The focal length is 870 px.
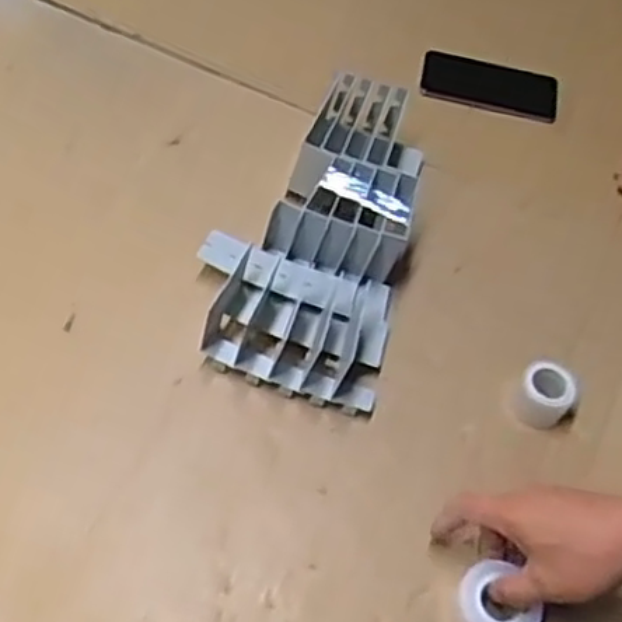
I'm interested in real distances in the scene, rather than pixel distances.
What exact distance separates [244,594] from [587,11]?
930mm

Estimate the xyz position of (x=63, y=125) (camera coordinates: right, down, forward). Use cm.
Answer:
(-26.8, -20.2, 91.8)

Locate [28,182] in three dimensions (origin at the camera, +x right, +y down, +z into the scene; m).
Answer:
(-0.295, -0.134, 0.885)

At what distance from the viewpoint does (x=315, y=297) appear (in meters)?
0.791

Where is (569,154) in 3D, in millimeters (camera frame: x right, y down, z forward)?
(285, -174, 982)

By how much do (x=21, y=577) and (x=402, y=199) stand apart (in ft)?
1.492

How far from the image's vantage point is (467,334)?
2.811 feet

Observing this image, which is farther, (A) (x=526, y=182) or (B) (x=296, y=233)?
(A) (x=526, y=182)

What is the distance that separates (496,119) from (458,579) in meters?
0.526

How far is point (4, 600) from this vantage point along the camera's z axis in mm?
650

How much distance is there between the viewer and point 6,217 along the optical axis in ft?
2.806

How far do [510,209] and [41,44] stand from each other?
557 millimetres

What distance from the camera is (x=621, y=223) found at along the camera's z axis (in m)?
0.926

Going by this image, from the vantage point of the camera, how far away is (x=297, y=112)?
966 mm

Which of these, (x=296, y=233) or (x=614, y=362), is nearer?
(x=296, y=233)

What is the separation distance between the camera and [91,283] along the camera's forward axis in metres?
0.818

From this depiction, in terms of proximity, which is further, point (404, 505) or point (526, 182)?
point (526, 182)

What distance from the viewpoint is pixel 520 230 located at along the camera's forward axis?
0.921 m

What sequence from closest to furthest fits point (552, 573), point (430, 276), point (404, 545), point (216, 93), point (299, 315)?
1. point (552, 573)
2. point (404, 545)
3. point (299, 315)
4. point (430, 276)
5. point (216, 93)

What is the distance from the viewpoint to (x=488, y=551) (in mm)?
695

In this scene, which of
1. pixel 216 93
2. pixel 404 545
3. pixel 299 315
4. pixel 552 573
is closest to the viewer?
pixel 552 573

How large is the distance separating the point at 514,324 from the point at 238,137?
0.351 metres

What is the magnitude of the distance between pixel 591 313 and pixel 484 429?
213mm
